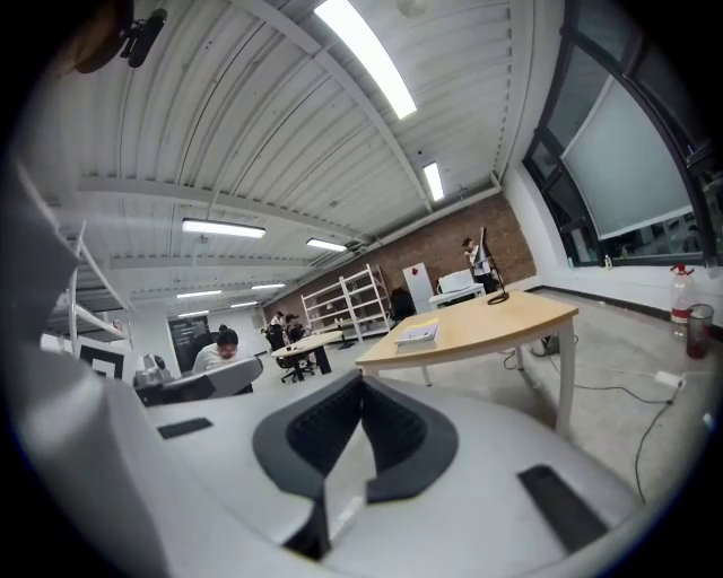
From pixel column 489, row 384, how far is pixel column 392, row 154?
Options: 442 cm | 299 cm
299 cm
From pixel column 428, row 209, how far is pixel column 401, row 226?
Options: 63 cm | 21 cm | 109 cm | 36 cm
109 cm
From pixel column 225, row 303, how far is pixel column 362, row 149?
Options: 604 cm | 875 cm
604 cm
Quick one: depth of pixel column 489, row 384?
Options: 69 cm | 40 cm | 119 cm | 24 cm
119 cm
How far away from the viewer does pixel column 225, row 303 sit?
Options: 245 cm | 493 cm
493 cm
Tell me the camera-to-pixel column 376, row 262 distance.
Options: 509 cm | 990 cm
509 cm
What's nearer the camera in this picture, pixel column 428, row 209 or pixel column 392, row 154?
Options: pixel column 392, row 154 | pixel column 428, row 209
pixel column 392, row 154
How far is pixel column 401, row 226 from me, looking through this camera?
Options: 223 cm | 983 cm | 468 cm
468 cm
